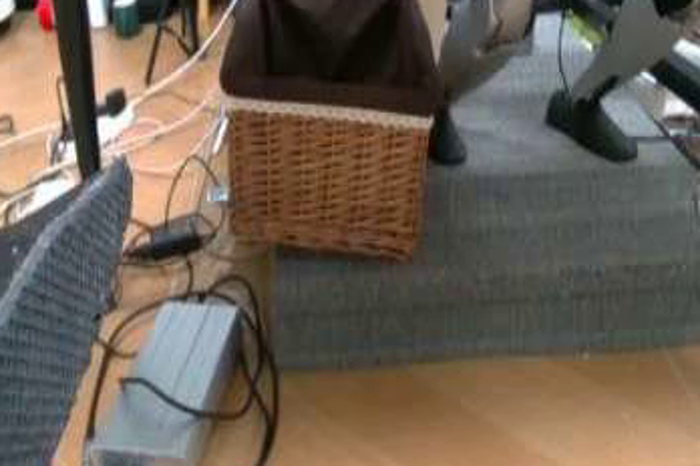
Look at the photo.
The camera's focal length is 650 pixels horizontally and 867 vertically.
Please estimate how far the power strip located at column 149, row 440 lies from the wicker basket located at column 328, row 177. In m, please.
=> 0.376 m.
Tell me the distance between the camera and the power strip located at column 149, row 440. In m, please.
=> 0.886 m.
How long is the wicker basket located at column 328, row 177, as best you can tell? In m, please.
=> 0.294 m.
